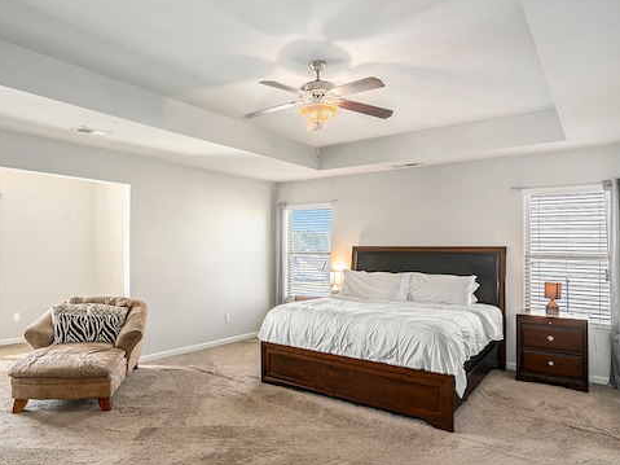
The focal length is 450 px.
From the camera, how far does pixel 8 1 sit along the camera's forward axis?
2.54m

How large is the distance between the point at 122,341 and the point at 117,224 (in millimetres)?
3017

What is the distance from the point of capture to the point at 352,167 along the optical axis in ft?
20.0

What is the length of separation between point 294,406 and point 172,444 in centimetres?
117

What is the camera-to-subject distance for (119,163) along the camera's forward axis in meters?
5.14

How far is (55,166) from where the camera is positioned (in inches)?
180

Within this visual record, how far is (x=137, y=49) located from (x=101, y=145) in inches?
78.8

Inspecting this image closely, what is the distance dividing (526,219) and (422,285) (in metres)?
1.40

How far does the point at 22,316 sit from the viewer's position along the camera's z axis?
6.25 meters

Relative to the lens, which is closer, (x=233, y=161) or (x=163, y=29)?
(x=163, y=29)

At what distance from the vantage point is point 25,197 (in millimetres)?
6298

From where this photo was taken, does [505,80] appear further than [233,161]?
No

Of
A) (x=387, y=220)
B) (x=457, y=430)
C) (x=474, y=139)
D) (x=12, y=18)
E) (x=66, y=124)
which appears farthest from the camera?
(x=387, y=220)

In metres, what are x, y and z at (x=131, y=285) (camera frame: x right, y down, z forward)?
(-2.12, 0.63, 5.18)

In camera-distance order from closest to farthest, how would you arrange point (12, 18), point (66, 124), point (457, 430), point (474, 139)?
1. point (12, 18)
2. point (457, 430)
3. point (66, 124)
4. point (474, 139)

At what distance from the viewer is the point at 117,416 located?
3490 mm

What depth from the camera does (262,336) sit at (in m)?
4.52

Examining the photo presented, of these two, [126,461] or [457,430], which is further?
[457,430]

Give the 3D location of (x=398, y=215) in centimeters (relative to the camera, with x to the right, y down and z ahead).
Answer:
(120, -22, 621)

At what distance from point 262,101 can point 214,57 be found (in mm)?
1041

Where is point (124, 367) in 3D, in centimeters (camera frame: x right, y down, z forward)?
(-174, 127, 407)

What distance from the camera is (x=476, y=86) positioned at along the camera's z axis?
157 inches

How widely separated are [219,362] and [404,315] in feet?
8.05
